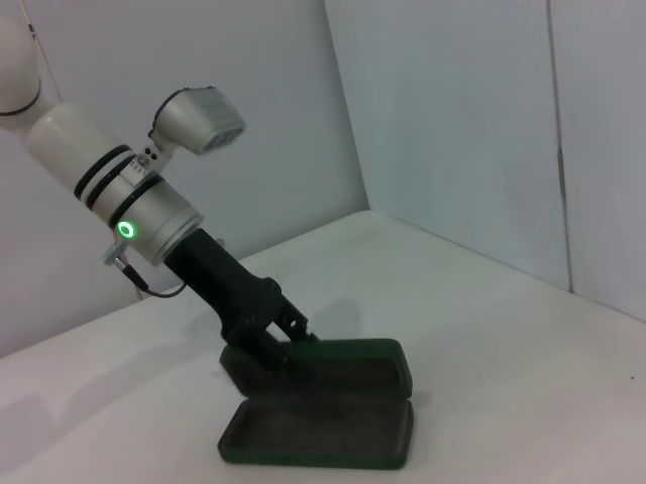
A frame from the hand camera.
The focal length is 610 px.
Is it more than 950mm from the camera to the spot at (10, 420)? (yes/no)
No
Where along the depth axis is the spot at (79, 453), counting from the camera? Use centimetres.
55.7cm
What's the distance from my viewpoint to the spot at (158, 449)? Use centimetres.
54.2cm
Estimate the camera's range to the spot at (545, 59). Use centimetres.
55.6cm
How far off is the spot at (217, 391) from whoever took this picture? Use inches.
23.8in
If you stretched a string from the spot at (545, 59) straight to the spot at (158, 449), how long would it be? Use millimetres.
489mm
